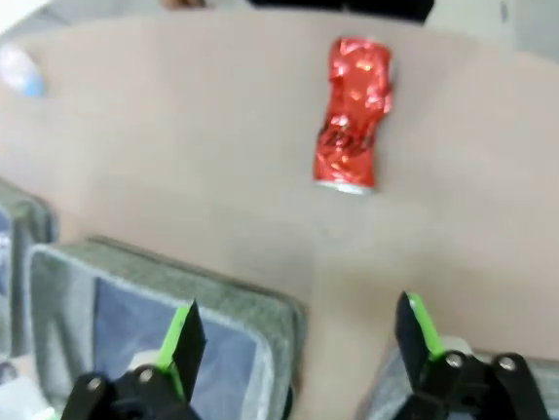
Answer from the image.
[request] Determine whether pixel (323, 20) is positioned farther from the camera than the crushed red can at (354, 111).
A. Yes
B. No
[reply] A
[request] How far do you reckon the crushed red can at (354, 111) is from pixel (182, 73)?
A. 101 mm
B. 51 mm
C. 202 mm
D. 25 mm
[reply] C
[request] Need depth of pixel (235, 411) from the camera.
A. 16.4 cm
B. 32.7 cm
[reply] B
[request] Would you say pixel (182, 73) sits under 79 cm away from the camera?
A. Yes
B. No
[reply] A
